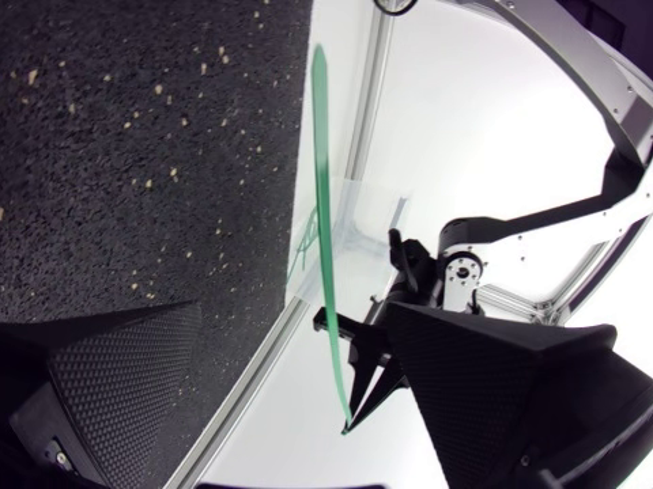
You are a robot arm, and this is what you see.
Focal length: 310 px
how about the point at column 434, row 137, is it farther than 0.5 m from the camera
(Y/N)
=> Y
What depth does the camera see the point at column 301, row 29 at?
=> 24.6 cm
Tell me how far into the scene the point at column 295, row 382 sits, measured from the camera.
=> 63.6 cm
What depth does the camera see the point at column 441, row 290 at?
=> 30.0 cm
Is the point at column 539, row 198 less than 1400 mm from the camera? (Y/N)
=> Y
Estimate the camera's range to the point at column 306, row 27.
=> 25.3 cm
